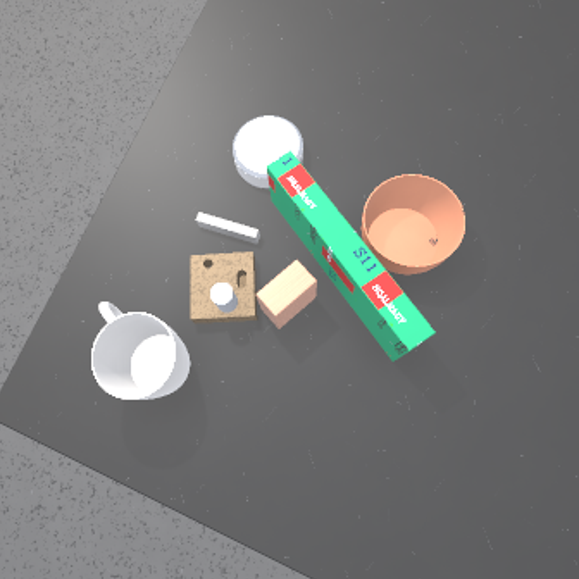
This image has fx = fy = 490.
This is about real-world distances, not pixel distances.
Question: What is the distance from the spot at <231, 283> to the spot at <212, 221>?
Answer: 8.1 centimetres

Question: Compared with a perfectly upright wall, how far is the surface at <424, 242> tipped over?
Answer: 90 degrees

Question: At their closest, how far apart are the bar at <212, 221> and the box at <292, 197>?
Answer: 3.7 centimetres

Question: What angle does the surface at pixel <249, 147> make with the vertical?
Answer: 90 degrees

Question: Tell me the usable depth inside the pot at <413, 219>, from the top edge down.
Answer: 6.1 centimetres

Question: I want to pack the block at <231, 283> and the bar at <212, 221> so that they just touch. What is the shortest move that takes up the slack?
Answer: 1.8 centimetres

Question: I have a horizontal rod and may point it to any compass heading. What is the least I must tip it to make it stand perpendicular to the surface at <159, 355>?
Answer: 90 degrees

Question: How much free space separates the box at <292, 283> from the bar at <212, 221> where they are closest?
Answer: 6.4 centimetres

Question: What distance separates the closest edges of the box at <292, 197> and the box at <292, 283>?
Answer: 2.7 centimetres

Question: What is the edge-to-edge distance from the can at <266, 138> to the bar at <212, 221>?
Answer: 5.8 centimetres

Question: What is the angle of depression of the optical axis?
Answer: 75 degrees

